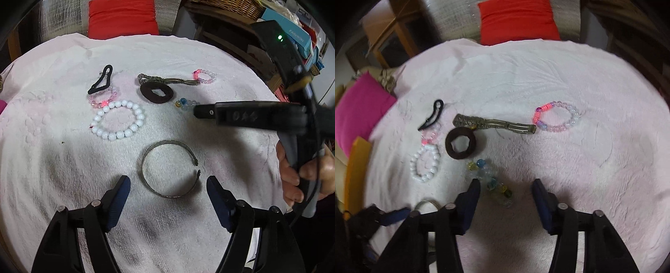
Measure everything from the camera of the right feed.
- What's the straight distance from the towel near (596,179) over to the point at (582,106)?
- 10.2cm
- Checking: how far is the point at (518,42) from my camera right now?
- 35.4cm
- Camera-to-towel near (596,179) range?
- 10.9cm
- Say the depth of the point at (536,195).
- 10.0cm
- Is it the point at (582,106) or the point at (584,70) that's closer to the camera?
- the point at (582,106)
